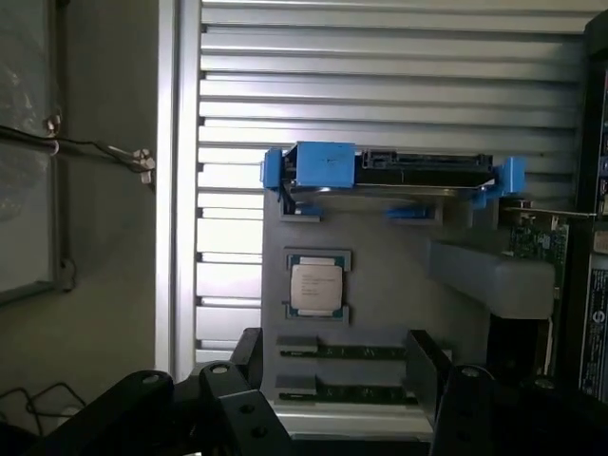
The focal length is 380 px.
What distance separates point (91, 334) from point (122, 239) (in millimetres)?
324

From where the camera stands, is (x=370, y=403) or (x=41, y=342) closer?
(x=370, y=403)

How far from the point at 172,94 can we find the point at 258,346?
0.871 feet

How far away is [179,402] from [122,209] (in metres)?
1.185

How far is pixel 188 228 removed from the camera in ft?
1.092

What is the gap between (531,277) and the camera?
185 mm

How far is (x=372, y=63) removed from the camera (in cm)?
32.4

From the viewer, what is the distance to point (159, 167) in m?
0.328

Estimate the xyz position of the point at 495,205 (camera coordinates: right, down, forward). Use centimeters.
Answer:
(14.6, -2.0, 28.3)

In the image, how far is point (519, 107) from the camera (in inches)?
12.74

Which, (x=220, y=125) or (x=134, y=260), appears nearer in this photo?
(x=220, y=125)

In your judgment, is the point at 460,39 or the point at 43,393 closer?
the point at 460,39

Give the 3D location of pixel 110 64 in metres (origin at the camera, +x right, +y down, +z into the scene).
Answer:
(-0.579, -0.507, 1.113)

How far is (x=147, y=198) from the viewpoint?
114.6cm

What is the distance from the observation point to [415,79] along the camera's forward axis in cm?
32.4

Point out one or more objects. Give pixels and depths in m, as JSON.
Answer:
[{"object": "hard drive", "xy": [394, 175], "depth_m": 0.172}, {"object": "grey holder", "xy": [389, 304], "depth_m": 0.325}, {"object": "cpu", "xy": [315, 286], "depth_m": 0.311}]

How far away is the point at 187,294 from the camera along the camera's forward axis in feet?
1.099

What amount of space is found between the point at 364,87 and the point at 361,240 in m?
0.134
